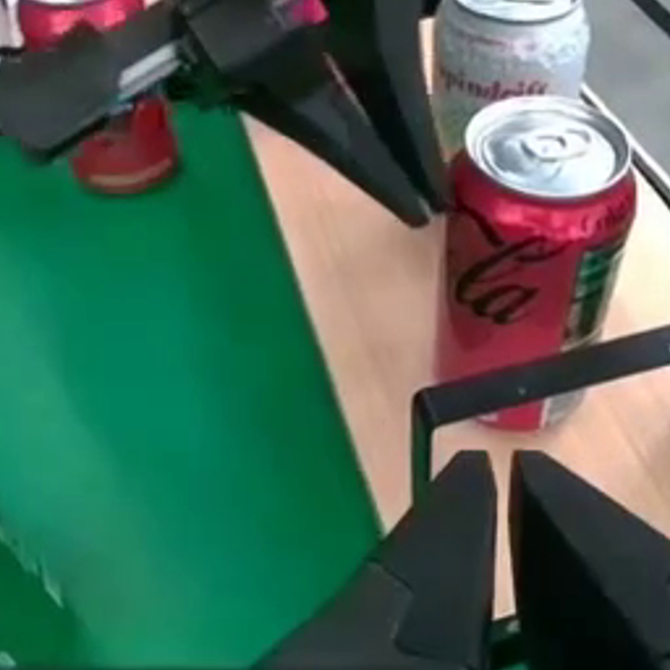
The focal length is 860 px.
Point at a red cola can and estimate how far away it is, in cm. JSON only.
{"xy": [537, 252], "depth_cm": 26.8}
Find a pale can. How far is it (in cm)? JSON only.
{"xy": [514, 37], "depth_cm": 33.1}
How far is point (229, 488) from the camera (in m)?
0.38
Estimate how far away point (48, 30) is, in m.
0.43
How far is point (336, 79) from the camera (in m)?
0.24
